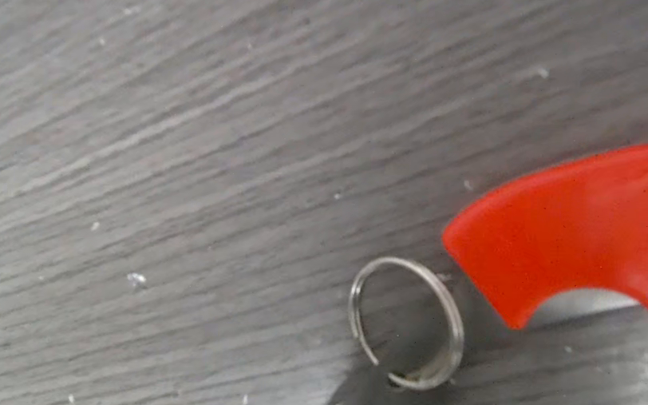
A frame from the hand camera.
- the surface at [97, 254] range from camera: 12.1 centimetres.
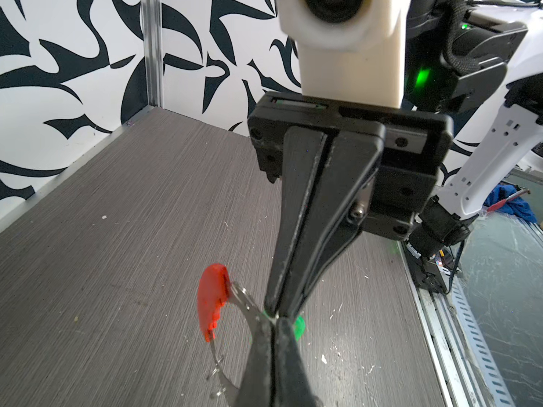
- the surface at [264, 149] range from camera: 13.9 centimetres.
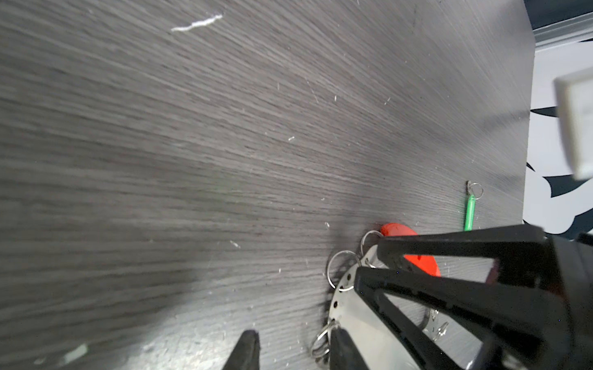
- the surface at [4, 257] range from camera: 7.1 centimetres.
